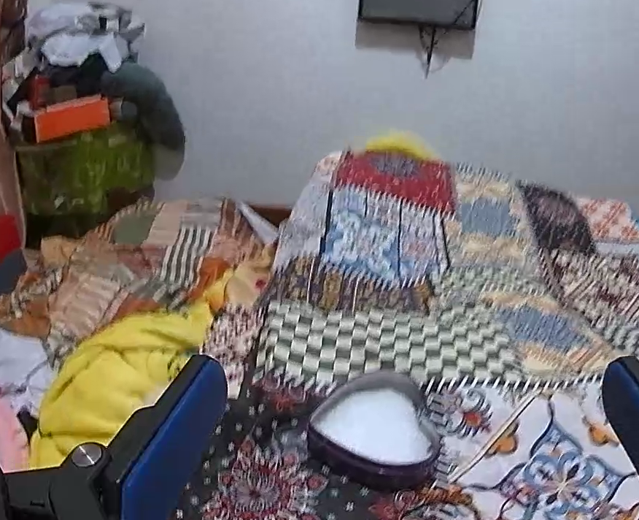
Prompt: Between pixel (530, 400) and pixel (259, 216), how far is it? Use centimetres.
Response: 87.6 cm

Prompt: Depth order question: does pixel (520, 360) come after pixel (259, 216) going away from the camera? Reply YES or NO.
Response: NO

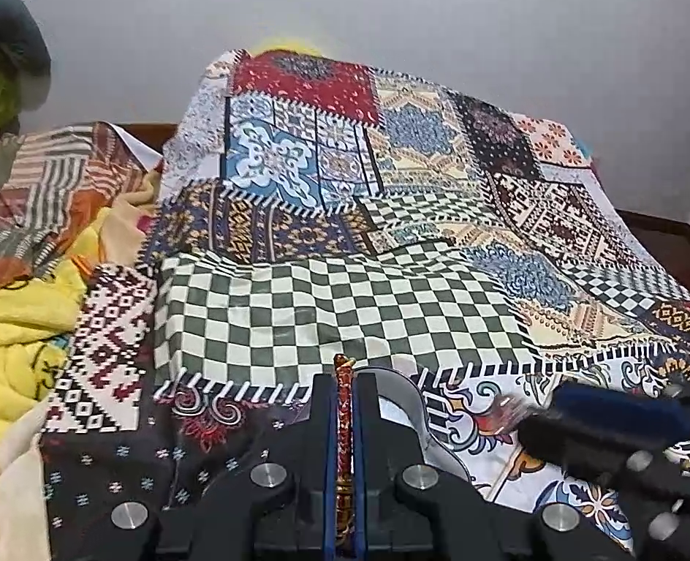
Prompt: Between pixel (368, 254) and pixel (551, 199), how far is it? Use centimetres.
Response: 40.2 cm

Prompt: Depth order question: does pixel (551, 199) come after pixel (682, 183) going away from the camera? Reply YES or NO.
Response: NO

